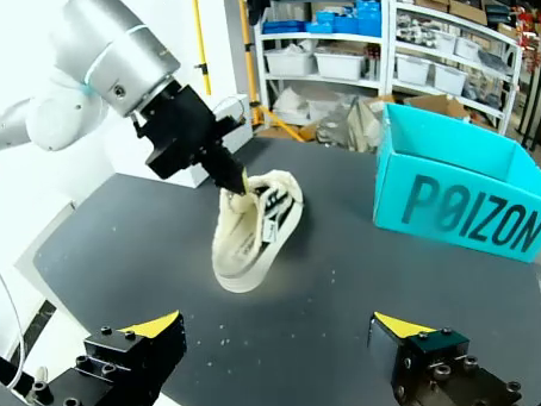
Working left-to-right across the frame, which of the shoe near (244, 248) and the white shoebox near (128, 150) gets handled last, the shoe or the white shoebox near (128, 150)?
The shoe.
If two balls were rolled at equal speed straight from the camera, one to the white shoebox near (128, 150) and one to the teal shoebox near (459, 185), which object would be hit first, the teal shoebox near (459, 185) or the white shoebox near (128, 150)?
The teal shoebox.
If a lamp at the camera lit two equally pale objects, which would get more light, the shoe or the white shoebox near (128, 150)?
The shoe.
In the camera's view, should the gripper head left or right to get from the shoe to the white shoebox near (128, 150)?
Left.
